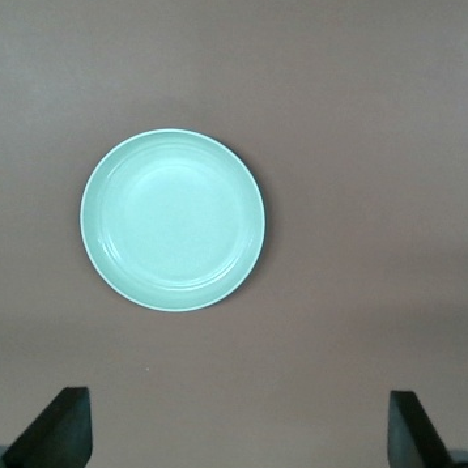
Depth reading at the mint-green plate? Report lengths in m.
0.562
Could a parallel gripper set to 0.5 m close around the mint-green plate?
yes
